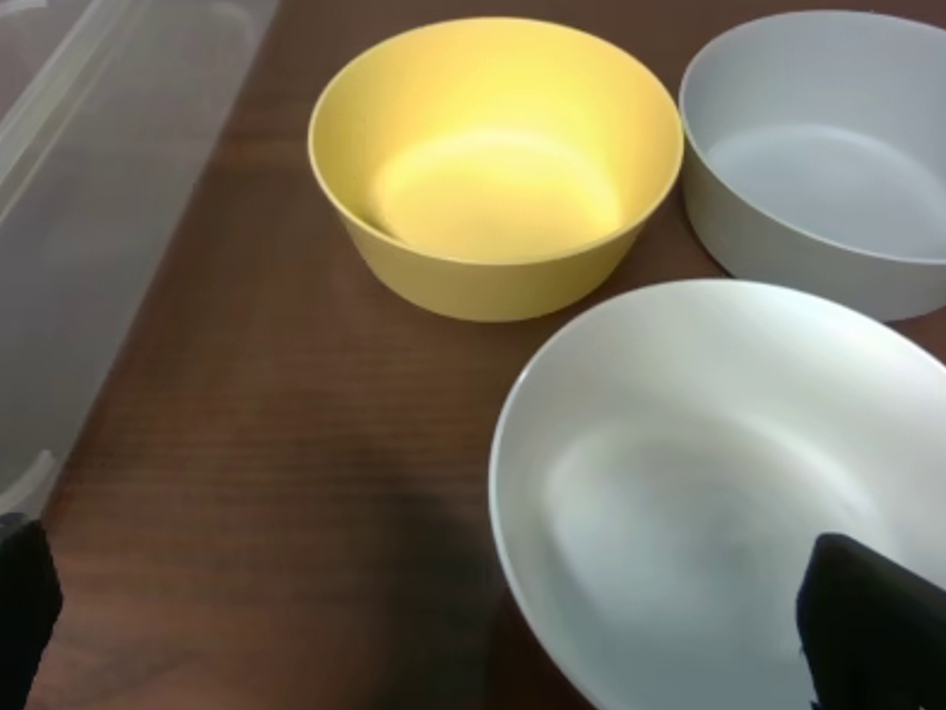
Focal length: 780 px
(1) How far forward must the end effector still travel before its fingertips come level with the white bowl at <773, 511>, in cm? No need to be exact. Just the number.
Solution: 10
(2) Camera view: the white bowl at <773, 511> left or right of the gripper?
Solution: right
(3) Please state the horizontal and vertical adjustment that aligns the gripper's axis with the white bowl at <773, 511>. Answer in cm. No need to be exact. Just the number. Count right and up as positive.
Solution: [10, -7]
